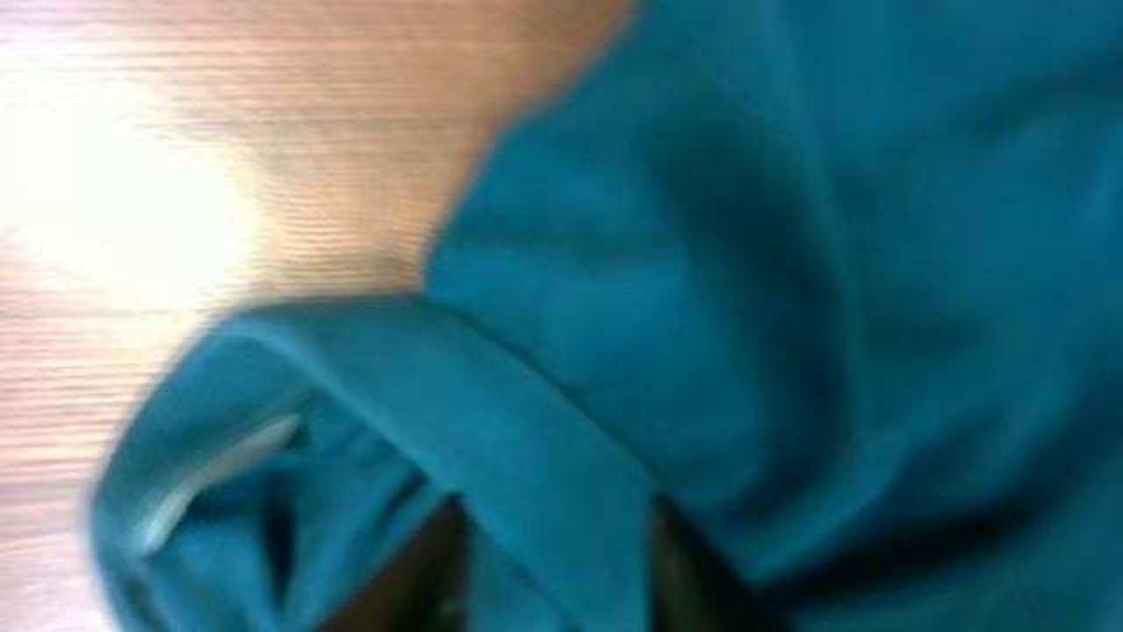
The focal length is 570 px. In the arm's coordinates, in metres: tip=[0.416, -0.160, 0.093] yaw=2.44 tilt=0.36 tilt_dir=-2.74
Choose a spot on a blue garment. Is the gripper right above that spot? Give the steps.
Blue garment: pixel (762, 318)
Going straight down, the gripper lands at: (510, 378)
Gap right in the picture ≈ 0.083 m
Gap up in the picture ≈ 0.021 m
Picture right, in the arm's axes = (cos(yaw), sin(yaw)) = (cos(2.44), sin(2.44)) = (-0.764, 0.645)
Picture up, in the arm's axes = (-sin(yaw), cos(yaw)) = (-0.645, -0.764)
Move = gap right · picture right + gap up · picture up = 0.083 · (-0.764, 0.645) + 0.021 · (-0.645, -0.764) = (-0.077, 0.037) m
Goal = tip + move = (0.416, -0.160) + (-0.077, 0.037) = (0.339, -0.123) m
Distance to move = √((-0.077)² + 0.037²) = 0.085 m
Lined up (within 0.02 m)? 0.085 ≥ 0.02, so no
